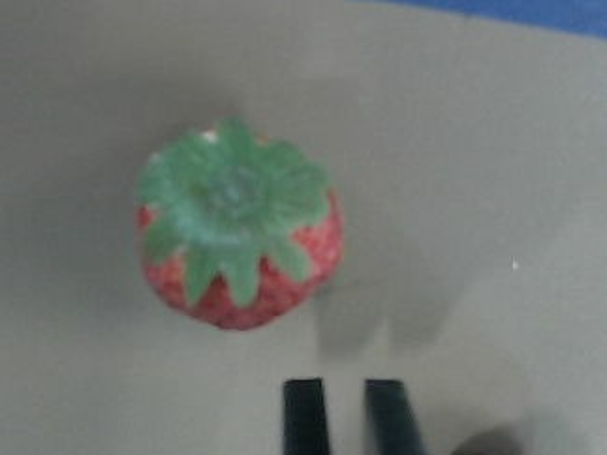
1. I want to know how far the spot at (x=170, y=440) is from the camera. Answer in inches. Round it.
7 inches.
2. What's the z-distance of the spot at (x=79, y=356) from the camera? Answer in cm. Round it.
17 centimeters.
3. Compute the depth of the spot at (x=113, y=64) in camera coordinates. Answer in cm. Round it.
14 centimeters.
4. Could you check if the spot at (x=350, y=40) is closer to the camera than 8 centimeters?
No.
